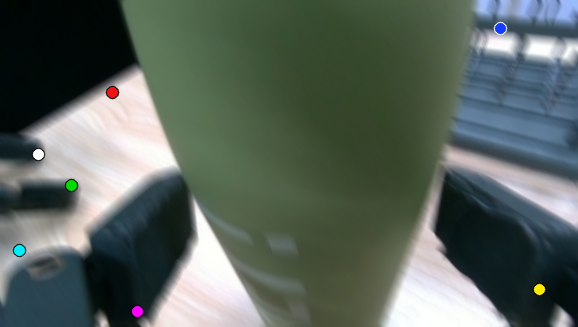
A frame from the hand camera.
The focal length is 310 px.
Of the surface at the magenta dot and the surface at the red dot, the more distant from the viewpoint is the surface at the red dot.
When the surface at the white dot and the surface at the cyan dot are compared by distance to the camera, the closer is the surface at the cyan dot.
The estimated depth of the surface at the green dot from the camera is ten inches.
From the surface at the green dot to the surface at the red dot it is eight inches.
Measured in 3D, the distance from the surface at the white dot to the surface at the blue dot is sixteen inches.
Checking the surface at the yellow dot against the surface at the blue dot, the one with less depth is the surface at the yellow dot.
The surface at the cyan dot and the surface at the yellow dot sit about twelve inches from each other.
